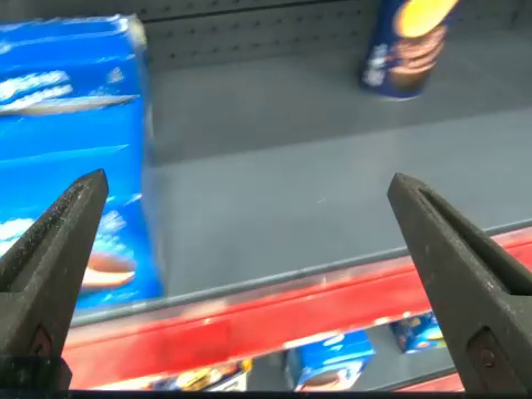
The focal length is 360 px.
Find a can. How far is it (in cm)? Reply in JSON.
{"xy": [412, 20], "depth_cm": 30.1}
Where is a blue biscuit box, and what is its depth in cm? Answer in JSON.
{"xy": [58, 59], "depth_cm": 24.2}
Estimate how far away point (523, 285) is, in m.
0.079
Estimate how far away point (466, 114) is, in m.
0.332
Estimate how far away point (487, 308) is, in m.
0.077
